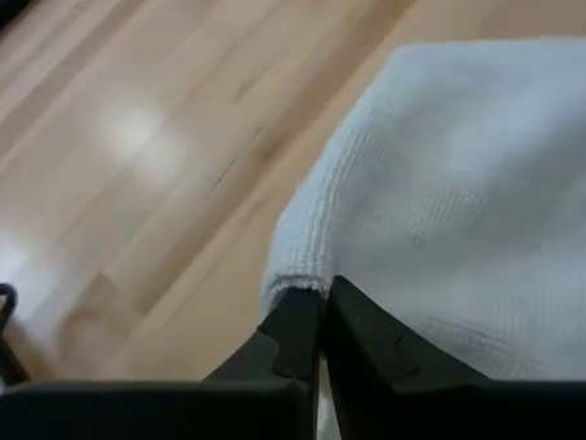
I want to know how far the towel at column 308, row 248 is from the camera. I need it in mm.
105 mm
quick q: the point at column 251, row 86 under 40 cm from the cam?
yep
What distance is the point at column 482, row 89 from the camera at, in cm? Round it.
20 cm
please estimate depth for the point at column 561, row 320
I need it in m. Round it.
0.16 m
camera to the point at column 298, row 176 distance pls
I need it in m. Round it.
0.24 m
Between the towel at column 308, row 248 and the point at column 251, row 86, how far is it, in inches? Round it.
8 in
